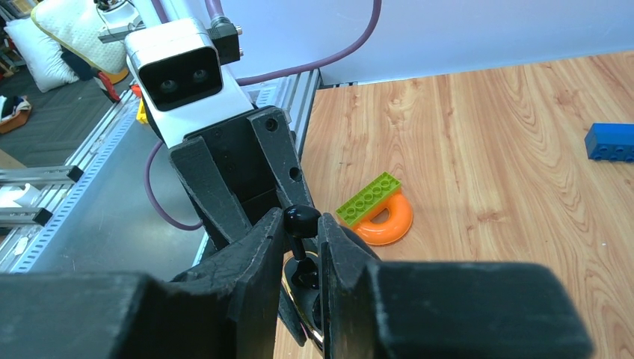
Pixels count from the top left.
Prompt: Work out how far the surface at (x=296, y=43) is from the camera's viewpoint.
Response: 69.9 cm

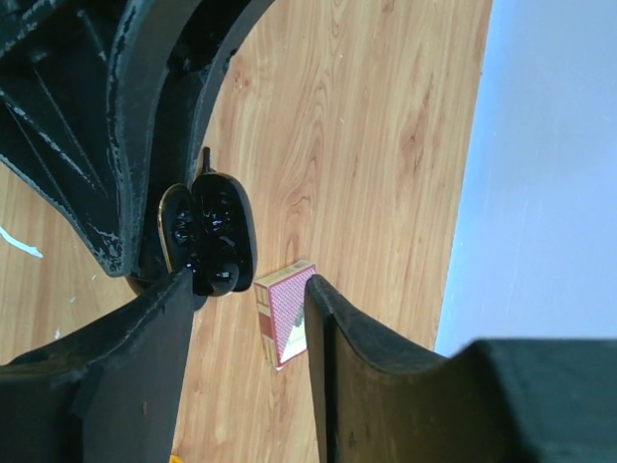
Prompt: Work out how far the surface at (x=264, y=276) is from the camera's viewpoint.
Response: 41.7 cm

